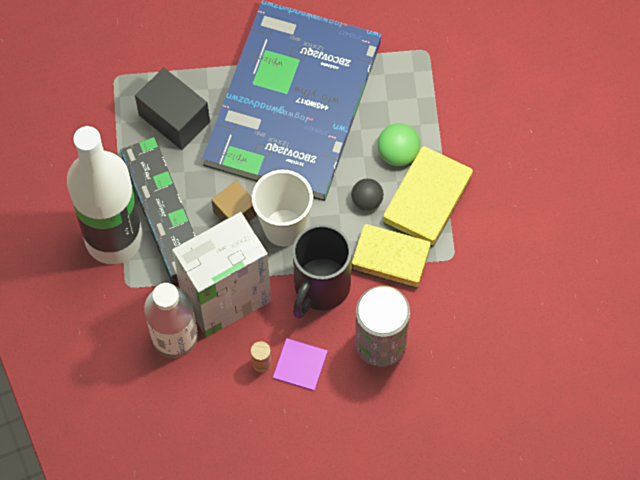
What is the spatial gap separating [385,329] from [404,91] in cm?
40.5

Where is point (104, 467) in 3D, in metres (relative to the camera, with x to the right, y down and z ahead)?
(-0.269, 0.284, 2.464)

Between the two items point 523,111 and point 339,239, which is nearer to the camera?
point 339,239

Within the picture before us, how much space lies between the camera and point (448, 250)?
2.572m

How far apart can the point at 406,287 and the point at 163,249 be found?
31.8cm

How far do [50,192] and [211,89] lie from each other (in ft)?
0.849

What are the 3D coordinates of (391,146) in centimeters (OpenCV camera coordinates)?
(9.3, -12.2, 257.3)

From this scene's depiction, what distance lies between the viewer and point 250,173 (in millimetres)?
2599

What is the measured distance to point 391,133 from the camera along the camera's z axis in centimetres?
257.7

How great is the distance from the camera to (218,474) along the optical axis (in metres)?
2.459

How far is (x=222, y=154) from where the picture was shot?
2.602 metres

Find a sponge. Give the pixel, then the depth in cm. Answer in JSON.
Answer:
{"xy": [390, 256], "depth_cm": 253.9}

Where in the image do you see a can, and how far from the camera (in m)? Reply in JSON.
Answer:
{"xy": [382, 326], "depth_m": 2.403}

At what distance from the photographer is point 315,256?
255.3 centimetres

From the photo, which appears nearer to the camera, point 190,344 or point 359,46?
point 190,344

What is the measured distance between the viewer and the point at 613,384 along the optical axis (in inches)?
98.44

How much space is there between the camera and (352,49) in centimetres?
266.0

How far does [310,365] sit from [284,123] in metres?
0.335
